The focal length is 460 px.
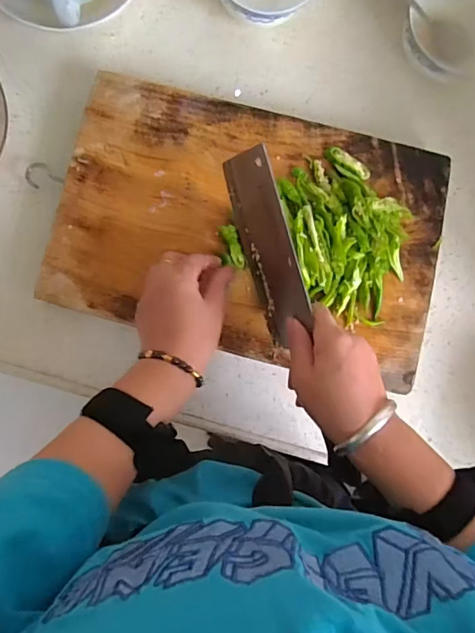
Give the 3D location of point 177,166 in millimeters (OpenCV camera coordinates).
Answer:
(-60, -149, 445)

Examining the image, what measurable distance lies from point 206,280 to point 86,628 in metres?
0.266

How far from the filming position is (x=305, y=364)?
0.369m

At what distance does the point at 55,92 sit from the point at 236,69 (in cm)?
19.5

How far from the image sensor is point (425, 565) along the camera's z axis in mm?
225

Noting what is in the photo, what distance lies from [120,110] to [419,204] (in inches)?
12.53

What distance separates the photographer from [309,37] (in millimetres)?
496

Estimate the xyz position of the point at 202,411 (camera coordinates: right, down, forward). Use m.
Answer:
(-0.038, 0.102, 0.492)

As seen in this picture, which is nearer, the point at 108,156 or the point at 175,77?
the point at 108,156

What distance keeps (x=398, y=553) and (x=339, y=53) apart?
0.496 m

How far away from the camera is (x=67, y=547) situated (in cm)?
26.6

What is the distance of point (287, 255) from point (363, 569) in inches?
8.84

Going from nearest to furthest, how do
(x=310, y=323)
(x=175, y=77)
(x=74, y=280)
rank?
(x=310, y=323) → (x=74, y=280) → (x=175, y=77)

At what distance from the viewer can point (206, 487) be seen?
363 mm

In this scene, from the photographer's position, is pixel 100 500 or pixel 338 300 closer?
pixel 100 500

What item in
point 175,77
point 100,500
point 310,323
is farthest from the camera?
point 175,77

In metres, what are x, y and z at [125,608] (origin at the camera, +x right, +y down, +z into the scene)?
(-0.048, 0.123, 0.195)

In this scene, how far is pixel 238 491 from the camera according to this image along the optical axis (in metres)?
0.359

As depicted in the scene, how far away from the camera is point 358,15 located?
501 mm

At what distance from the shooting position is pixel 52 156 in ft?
1.503

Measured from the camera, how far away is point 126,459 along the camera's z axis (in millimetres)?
316

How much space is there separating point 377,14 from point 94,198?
0.378m

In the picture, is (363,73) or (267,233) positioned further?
(363,73)
